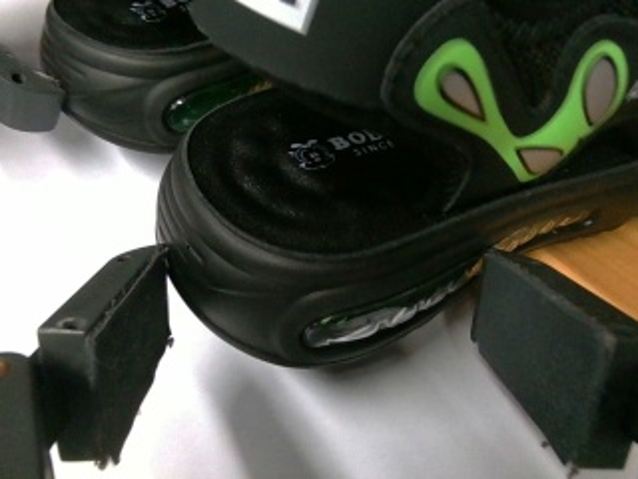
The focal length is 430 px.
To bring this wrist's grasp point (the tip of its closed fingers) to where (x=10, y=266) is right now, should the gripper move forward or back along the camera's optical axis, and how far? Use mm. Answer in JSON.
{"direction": "forward", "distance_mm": 24}

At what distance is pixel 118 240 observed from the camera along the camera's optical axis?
142mm

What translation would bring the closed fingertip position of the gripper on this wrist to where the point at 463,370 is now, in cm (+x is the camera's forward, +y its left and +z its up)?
(0.9, -4.1, -2.9)

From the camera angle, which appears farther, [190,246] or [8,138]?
[8,138]

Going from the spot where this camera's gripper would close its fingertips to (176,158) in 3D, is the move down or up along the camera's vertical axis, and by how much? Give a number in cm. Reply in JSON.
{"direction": "up", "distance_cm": 2.3}

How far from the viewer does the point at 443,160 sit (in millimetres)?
80

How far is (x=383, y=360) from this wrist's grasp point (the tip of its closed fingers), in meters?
0.035

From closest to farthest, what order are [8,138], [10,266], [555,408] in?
[555,408], [10,266], [8,138]

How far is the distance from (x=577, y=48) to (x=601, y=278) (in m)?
0.072

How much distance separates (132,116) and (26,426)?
103mm

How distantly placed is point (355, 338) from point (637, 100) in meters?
0.079

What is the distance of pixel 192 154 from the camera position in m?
0.085

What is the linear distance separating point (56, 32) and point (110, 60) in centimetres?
2.2

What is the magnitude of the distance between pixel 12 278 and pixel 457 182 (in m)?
0.139

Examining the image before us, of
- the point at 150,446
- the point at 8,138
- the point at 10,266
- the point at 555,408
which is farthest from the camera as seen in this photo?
the point at 8,138

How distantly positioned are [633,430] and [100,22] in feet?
0.511

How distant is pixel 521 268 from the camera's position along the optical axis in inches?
3.23

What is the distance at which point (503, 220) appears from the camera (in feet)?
0.291

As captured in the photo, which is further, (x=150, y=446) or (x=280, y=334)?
(x=150, y=446)

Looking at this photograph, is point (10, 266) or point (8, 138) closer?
point (10, 266)

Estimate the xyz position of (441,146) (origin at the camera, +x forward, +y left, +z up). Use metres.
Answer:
(0.076, -0.021, 0.016)

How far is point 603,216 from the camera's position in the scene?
116 millimetres

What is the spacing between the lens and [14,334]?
0.408 ft

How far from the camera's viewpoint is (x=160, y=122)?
0.427 ft

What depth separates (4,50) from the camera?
0.117m

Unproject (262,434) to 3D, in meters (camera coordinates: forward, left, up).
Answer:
(0.112, 0.015, -0.051)

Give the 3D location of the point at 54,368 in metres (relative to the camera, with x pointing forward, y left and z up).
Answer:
(0.059, 0.038, -0.019)
